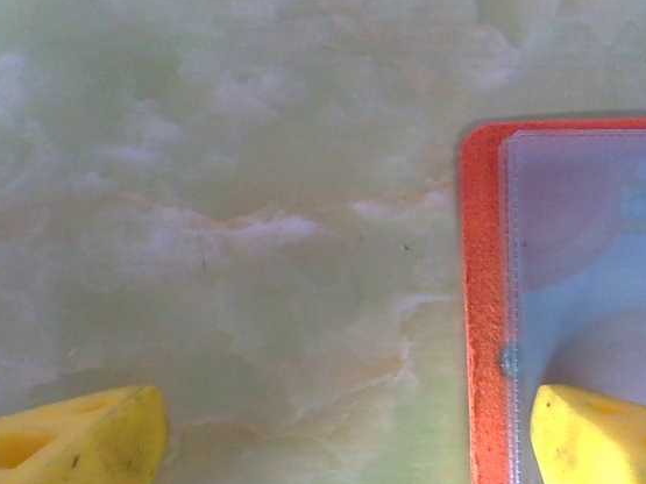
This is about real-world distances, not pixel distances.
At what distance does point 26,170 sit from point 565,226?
4.57 inches

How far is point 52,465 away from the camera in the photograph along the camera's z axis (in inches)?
2.49

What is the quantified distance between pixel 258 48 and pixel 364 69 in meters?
0.02

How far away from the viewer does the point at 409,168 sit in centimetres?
10.1

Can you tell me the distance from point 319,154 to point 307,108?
1.0 centimetres

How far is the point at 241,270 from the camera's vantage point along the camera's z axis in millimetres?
98

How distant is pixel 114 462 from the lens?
0.08 metres

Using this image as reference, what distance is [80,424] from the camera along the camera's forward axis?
74 mm

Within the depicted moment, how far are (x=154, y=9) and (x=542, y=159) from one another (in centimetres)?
9.2

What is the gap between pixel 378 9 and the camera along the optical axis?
10.2 centimetres

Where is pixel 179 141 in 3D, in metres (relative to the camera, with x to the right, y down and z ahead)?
(-0.030, -0.021, 0.098)

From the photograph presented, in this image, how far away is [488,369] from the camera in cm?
9.9

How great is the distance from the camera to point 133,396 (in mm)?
85

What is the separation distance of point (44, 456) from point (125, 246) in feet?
0.14

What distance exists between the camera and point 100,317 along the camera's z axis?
96 mm

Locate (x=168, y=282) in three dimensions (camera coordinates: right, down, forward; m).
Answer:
(-0.032, 0.008, 0.097)

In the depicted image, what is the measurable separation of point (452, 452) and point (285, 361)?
0.137 feet

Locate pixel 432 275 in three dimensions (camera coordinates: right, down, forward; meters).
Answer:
(0.024, 0.007, 0.100)
